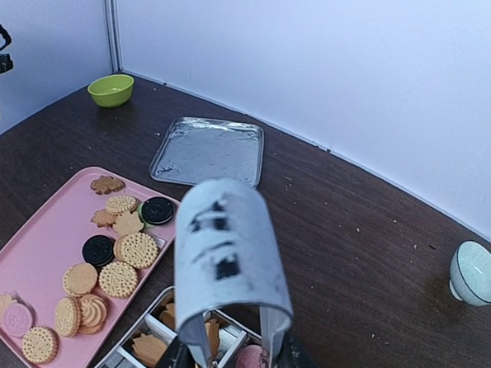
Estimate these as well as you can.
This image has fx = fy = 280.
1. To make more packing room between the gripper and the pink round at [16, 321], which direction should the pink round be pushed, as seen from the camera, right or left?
Left.
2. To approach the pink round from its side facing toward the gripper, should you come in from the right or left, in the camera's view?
Right.
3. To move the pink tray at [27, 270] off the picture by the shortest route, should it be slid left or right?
Left.
